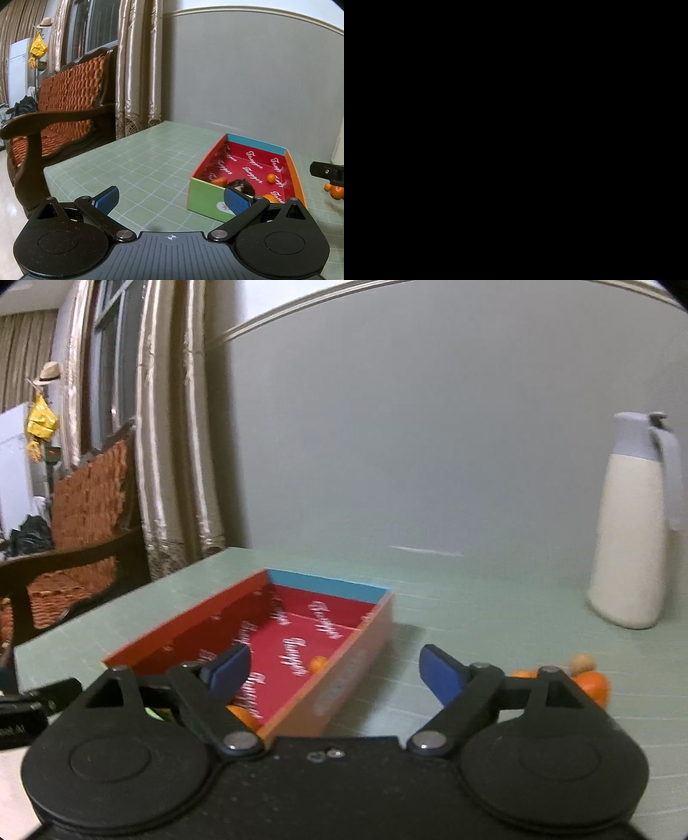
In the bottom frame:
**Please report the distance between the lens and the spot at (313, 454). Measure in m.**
0.614 m

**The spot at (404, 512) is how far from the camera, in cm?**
55.5 cm

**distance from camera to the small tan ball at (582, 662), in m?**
0.229 m

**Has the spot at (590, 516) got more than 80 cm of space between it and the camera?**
Nope

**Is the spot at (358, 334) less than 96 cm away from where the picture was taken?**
Yep

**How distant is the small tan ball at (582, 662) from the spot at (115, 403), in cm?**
187.6 cm

